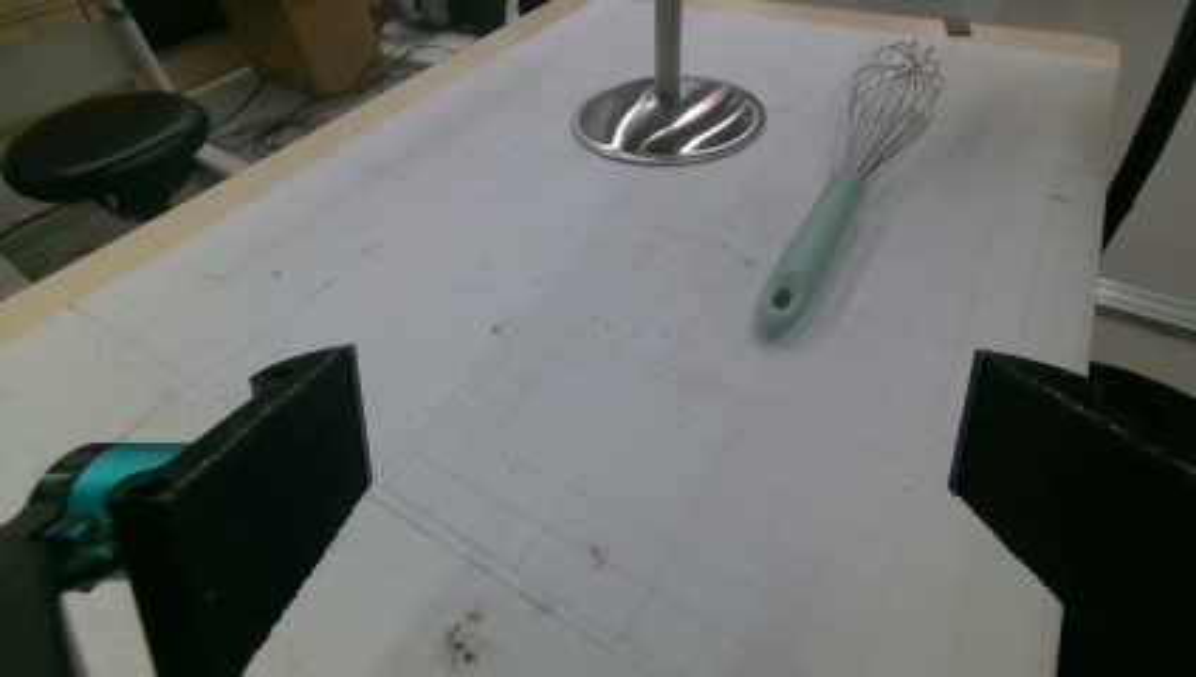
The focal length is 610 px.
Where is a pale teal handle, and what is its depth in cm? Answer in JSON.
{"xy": [802, 263], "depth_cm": 31.1}
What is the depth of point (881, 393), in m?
0.28
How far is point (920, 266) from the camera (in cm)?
33.5
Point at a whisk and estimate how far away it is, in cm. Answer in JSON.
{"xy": [898, 80], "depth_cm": 50.1}
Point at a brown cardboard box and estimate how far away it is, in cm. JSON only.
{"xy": [308, 40], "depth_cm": 195.0}
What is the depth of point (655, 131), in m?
0.45
